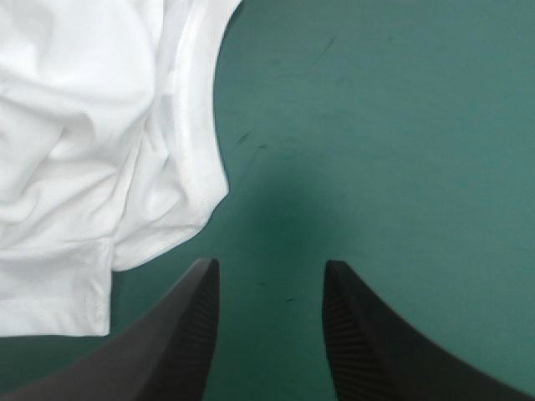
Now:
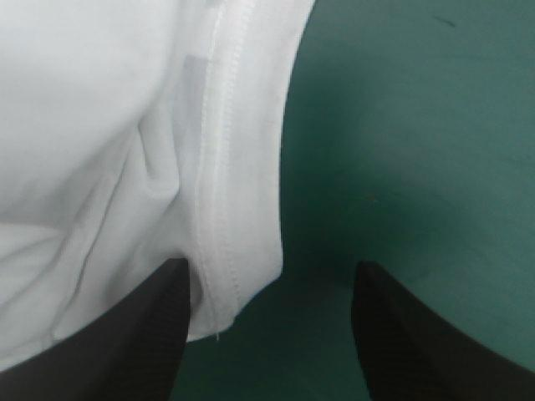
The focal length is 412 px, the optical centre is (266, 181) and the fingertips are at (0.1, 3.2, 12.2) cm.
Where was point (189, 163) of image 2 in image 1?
[171, 144]
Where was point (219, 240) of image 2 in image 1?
[192, 173]
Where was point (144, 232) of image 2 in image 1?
[153, 176]
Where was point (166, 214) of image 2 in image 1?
[164, 166]
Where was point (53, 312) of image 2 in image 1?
[114, 221]
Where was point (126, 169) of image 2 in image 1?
[141, 146]
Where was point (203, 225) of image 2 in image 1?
[182, 169]
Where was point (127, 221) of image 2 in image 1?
[145, 169]
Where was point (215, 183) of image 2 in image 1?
[185, 149]
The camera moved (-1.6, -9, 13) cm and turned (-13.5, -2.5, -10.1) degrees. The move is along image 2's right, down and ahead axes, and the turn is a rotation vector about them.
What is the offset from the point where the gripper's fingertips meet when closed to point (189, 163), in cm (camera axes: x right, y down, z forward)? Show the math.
Match in image 1: (171, 144)
Lens distortion: small
Without the rotation = (171, 144) rotated by (13.5, 2.5, 10.1) degrees = (202, 28)
Disparity in y = 28 − 163 = -135 px
Pixels from centre = 28 − 181 = -153 px
Depth = (focal length × move down − pixels from centre × move ahead) / disparity = (412 × (-9) − (-153) × 13) / (-135) = (-3708 − (-1989)) / (-135) = -1719 / (-135) = 12.7 cm
Right of the camera = (x − centre x) × depth / focal length = (189 − 266) × 12.7 / 412 = -2.4 cm
Down from the camera = (y − centre y) × depth / focal length = (163 − 181) × 12.7 / 412 = -0.6 cm
From the fingertips = (right, down, depth) − fingertips = (-2.4, -0.6, 12.7) − (0.1, 3.2, 12.2) = (-2.5, -3.8, 0.5) cm
Would closing now pinch that exact spot? no
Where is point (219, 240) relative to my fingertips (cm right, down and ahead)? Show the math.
Match in image 1: (192, 173)
Lens distortion: small
Without the rotation = (192, 173) rotated by (13.5, 2.5, 10.1) degrees = (219, 63)
Disparity in y = 63 − 240 = -177 px
Pixels from centre = 63 − 181 = -118 px
Depth = (focal length × move down − pixels from centre × move ahead) / disparity = (412 × (-9) − (-118) × 13) / (-177) = (-3708 − (-1534)) / (-177) = -2174 / (-177) = 12.3 cm
Right of the camera = (x − centre x) × depth / focal length = (219 − 266) × 12.3 / 412 = -1.4 cm
Down from the camera = (y − centre y) × depth / focal length = (240 − 181) × 12.3 / 412 = 1.8 cm
From the fingertips = (right, down, depth) − fingertips = (-1.4, 1.8, 12.3) − (0.1, 3.2, 12.2) = (-1.5, -1.4, 0.1) cm
Would closing now pinch that exact spot? maybe
